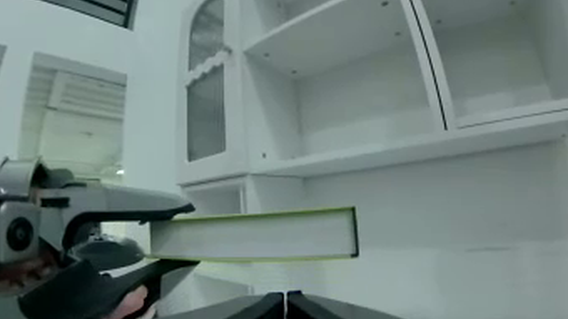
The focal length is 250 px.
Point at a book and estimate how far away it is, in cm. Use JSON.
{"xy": [256, 234], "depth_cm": 15.0}
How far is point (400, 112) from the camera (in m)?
0.602
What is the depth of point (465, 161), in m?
0.511
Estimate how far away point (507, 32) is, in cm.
45.0
